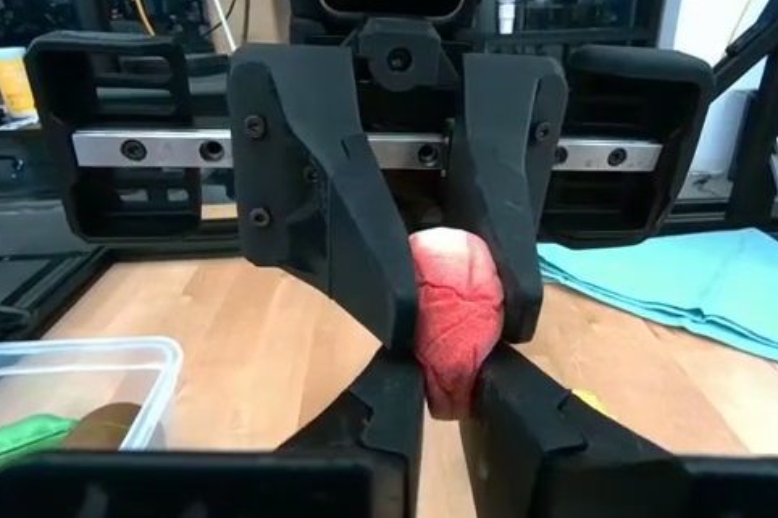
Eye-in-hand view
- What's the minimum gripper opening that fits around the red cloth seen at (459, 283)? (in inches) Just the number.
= 0.6
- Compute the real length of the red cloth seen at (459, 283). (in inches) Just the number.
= 1.3
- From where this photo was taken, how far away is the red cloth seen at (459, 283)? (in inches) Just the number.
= 3.6
